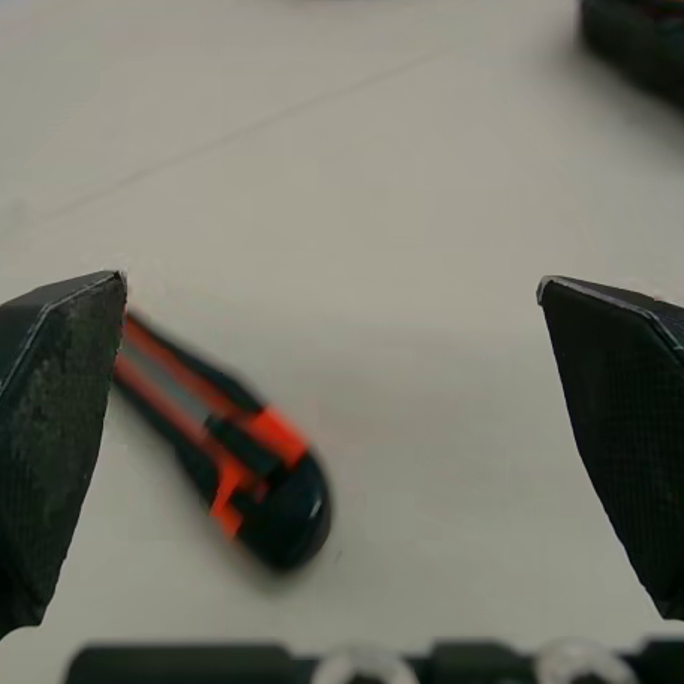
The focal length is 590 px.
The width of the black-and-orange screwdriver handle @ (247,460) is 0.037 m.
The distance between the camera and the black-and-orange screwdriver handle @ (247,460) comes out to 0.204 m.
